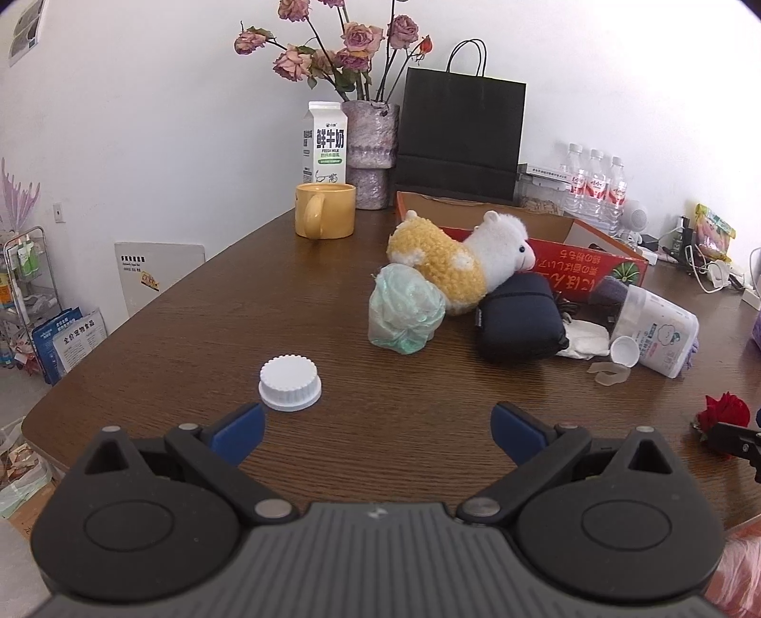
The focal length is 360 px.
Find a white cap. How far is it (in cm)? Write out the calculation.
Location: (289, 381)
Edges: (259, 383), (320, 383)
Size in pixels = 320 - 259 = 61 px
True size ≈ 3.9 cm
Depth = focal length · true size / size in pixels = 360 · 3.9 / 61 = 23.0 cm
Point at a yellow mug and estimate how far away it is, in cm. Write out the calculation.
Location: (326, 207)
Edges: (295, 211), (355, 211)
Size in pixels = 355 - 295 = 60 px
True size ≈ 9.2 cm
Depth = focal length · true size / size in pixels = 360 · 9.2 / 60 = 55.2 cm
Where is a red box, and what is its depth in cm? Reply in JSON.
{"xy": [574, 254], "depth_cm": 36.2}
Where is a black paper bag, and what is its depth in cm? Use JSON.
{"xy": [461, 125], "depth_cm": 64.2}
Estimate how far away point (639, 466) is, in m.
0.07
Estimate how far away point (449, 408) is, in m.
0.22
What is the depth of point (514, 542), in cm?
5.0
